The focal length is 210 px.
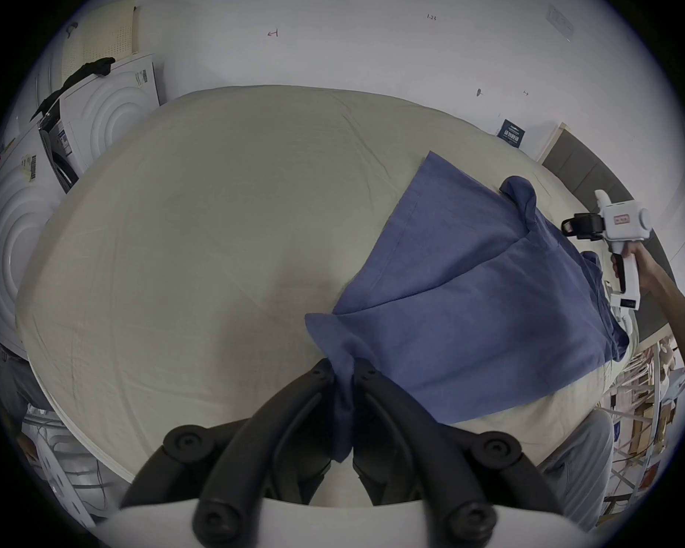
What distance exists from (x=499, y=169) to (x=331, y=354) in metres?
0.598

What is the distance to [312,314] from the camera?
0.504 feet

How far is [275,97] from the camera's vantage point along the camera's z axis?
458 millimetres

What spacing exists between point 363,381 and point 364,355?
3.6 centimetres

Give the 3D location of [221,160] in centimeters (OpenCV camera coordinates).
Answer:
(-18.0, -16.7, 25.0)

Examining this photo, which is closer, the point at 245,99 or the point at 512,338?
the point at 512,338

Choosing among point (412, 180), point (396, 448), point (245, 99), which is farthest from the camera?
point (245, 99)

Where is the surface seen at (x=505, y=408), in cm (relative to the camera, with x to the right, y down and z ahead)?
(14.4, 12.0, 12.3)

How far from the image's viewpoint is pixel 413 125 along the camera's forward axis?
439mm

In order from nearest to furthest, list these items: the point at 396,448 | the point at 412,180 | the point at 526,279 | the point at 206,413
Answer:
the point at 396,448
the point at 206,413
the point at 526,279
the point at 412,180

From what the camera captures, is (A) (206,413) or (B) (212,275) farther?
(B) (212,275)

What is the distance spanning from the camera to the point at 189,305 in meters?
0.145

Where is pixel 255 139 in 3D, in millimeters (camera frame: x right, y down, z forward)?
(-148, -226, 289)

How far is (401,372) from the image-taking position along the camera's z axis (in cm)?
13.9

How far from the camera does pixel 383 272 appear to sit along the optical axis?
0.185 metres

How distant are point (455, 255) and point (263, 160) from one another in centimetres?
27.7

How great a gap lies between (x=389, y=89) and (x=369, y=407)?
109.2 cm

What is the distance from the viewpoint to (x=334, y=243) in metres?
0.196

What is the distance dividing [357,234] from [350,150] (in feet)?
0.595

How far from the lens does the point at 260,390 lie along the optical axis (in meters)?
0.123

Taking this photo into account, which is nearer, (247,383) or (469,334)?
(247,383)

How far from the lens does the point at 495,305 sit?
176mm
